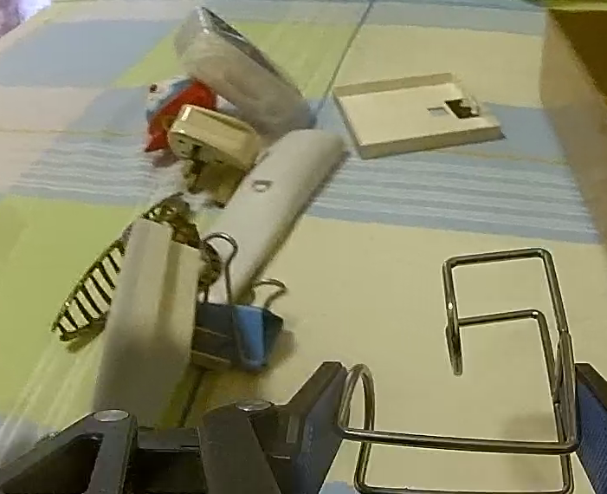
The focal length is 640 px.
The range from the camera to point (329, 41) is 20.5 inches.
The range offset of point (92, 277) beyond point (202, 347) is 1.8 inches.
Point (349, 42) is at a depth of 20.3 inches.
The range from the camera to point (252, 168) is 13.8 inches.
The vector from point (8, 9) to point (190, 178) has a length of 70.6 inches.
From the viewpoint, point (8, 9) is farther than point (190, 178) by approximately 55.5 inches.
The actual distance between point (349, 42) and point (329, 41) is close to 0.7 inches.
